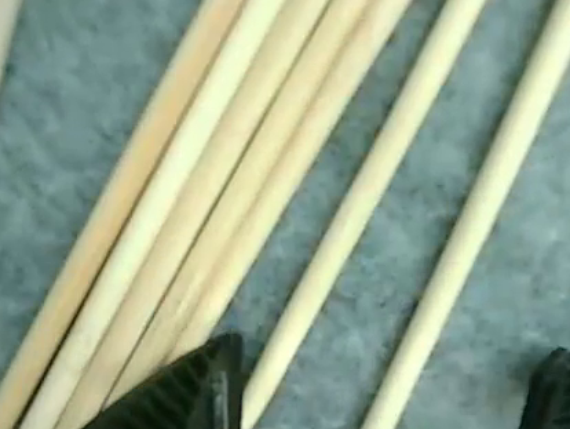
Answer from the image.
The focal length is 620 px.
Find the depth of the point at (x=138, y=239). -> The point at (x=138, y=239) sits about 11.2 cm away.
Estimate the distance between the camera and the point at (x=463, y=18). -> It's about 10.6 cm away.
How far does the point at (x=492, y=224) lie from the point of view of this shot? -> Roughly 11.6 cm.
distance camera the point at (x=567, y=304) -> 12.0 cm, roughly.
